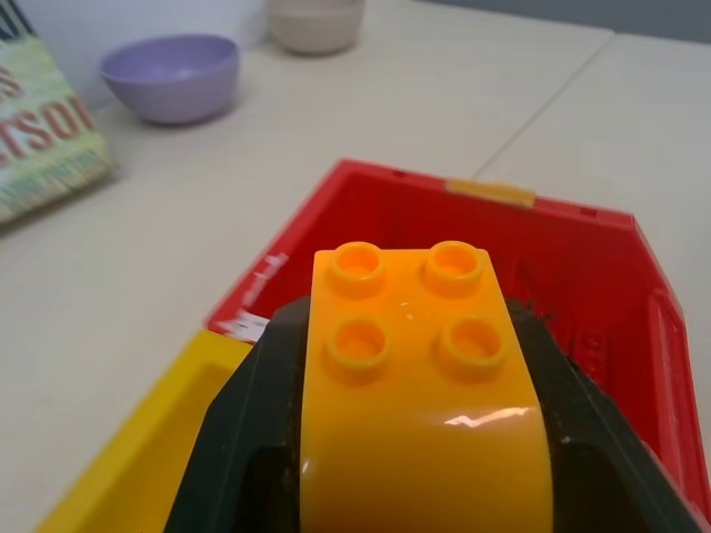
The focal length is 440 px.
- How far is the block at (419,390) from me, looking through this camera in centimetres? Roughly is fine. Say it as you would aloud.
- Six centimetres.
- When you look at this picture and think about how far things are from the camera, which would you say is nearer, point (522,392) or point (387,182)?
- Point (522,392).
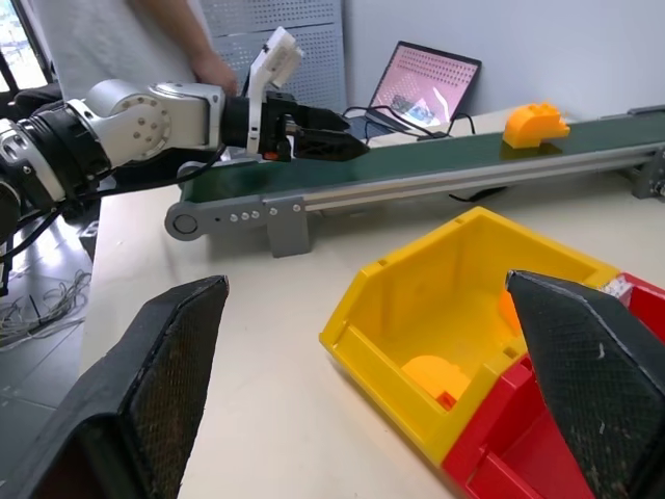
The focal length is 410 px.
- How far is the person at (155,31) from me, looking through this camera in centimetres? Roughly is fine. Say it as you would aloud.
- Eighty-three centimetres.
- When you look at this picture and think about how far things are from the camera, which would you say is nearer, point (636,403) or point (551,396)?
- Point (636,403).
